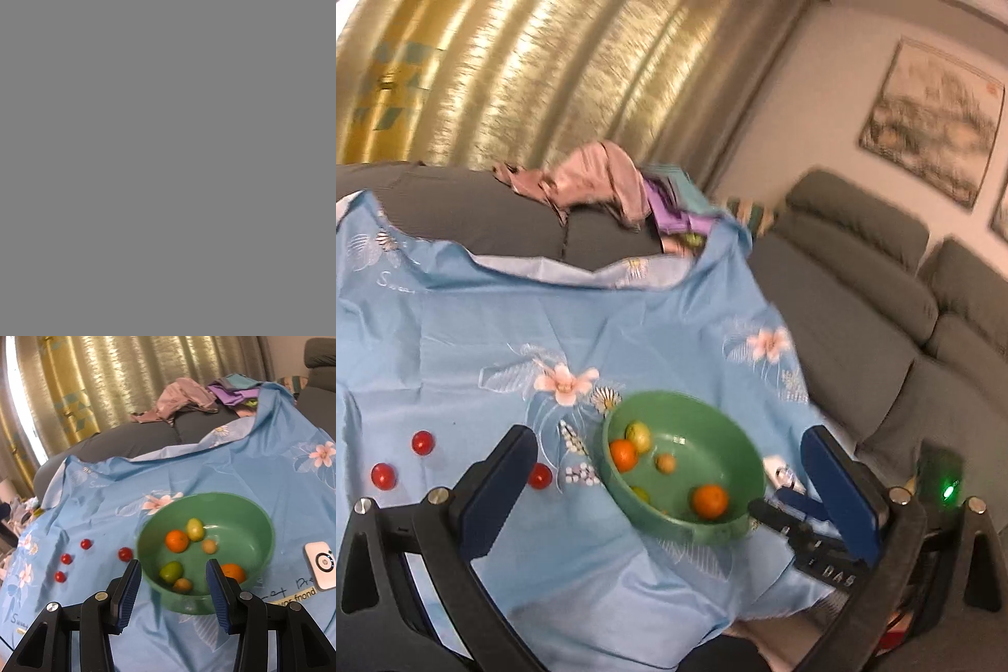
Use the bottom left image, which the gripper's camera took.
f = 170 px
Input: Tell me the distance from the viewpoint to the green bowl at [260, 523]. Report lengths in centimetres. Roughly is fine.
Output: The range from the camera to the green bowl at [260, 523] is 24 centimetres.
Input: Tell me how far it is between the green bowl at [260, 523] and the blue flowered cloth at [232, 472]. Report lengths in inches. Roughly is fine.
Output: The real-world distance between the green bowl at [260, 523] and the blue flowered cloth at [232, 472] is approximately 12 inches.
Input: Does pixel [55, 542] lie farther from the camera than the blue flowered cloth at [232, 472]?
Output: no
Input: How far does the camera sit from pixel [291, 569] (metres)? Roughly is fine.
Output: The distance between the lens and pixel [291, 569] is 0.22 metres.
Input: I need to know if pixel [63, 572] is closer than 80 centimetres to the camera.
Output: yes
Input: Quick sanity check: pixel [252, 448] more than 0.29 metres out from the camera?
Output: yes
